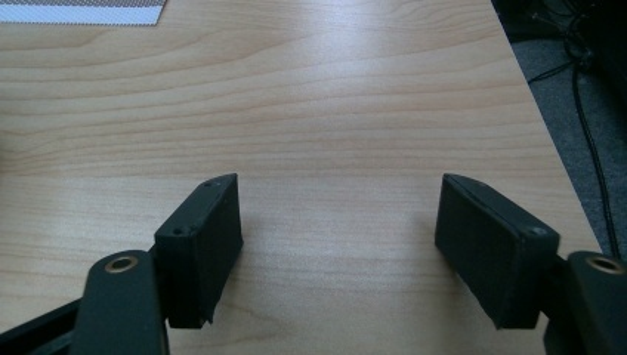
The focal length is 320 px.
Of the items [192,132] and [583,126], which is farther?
[583,126]

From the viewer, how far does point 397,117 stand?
13.1 centimetres

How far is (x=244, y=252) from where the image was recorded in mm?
104

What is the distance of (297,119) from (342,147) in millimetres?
22

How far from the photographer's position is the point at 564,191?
113mm

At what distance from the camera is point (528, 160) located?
120 mm

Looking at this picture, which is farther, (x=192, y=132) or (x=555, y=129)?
(x=555, y=129)

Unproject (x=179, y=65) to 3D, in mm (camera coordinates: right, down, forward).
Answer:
(-61, -51, 147)

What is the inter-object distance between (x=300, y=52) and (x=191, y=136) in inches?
2.55

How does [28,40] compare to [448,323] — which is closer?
[448,323]

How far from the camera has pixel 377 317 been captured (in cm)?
9.4

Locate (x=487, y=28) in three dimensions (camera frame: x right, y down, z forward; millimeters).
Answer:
(87, -74, 158)

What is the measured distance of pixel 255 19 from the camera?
16.4 centimetres

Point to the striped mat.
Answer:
[80,14]

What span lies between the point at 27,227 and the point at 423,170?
5.49 inches

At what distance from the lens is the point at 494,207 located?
7.0 cm

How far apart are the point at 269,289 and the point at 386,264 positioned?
3.7cm

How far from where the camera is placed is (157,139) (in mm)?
126
